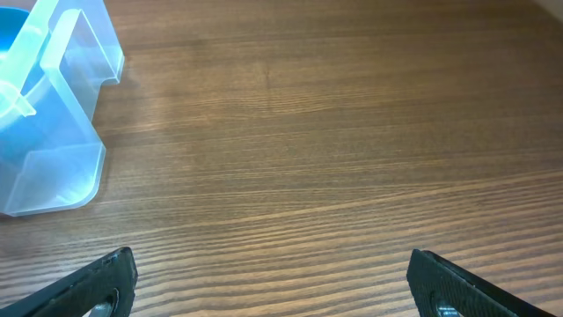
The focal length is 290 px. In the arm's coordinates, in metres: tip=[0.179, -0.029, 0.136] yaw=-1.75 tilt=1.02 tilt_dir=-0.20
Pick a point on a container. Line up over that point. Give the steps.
Container: at (62, 54)
Where the gripper would land: (272, 311)
Offset right in the picture ≈ -0.177 m
Offset up in the picture ≈ 0.176 m
Picture right, in the arm's axes = (cos(yaw), sin(yaw)) = (cos(-1.75), sin(-1.75)) = (-0.178, -0.984)
Picture up, in the arm's axes = (-sin(yaw), cos(yaw)) = (0.984, -0.178)
Move = offset right * picture right + offset up * picture up = -0.177 * (-0.178, -0.984) + 0.176 * (0.984, -0.178) = (0.205, 0.143) m
Target = tip + move = (0.179, -0.029) + (0.205, 0.143) = (0.384, 0.114) m
Length of the move = sqrt(0.205^2 + 0.143^2) = 0.250 m
Lined up before moving (within 0.02 m)? 0.250 >= 0.02, so no
